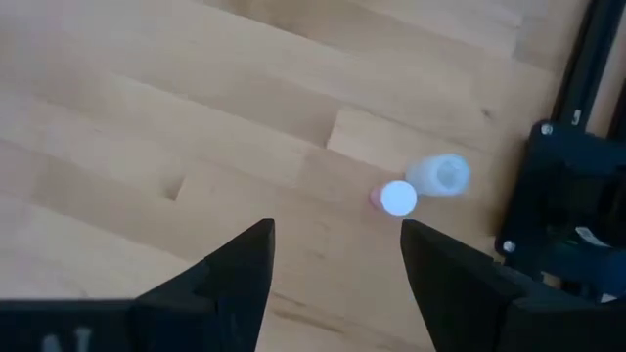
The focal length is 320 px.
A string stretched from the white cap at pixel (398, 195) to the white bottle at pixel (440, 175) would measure 1.4in.
